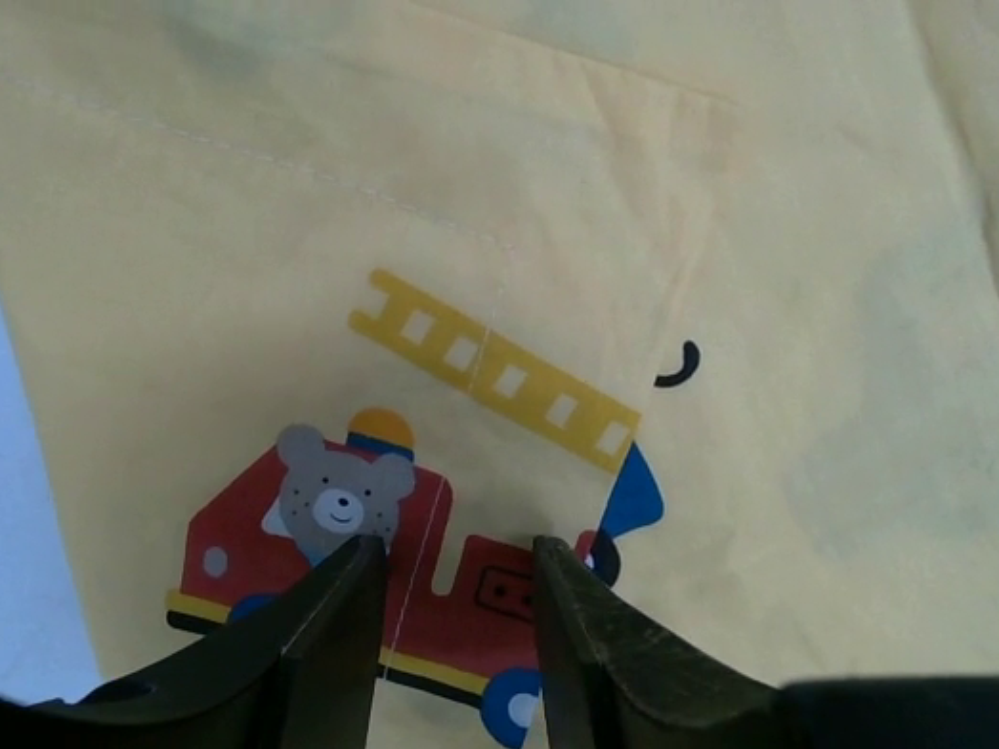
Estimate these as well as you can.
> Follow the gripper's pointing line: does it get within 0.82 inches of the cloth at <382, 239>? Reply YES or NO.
NO
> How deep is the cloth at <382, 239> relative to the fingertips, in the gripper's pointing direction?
Approx. 1.3 inches.
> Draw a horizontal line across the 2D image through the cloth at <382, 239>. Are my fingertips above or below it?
Below.
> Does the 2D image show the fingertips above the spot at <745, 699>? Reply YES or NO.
YES.
